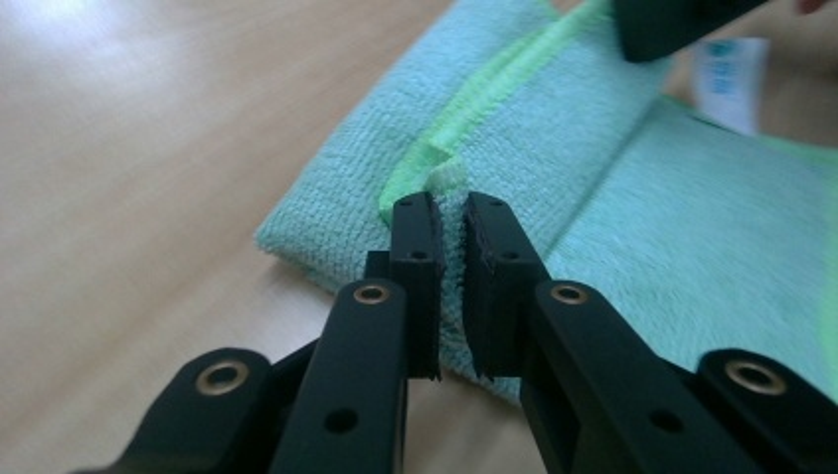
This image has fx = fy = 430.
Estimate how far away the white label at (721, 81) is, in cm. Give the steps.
Real size ≈ 2.8 cm
Edge pixels: (693, 78), (759, 87)
Size in the image = sqrt((759 - 693)^2 + (87 - 78)^2) = 67 px
Depth = focal length * real size / size in the image = 430 * 2.8 / 67 = 18.0 cm
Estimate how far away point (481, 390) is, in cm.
10.8
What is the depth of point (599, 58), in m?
0.125
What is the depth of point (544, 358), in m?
0.072
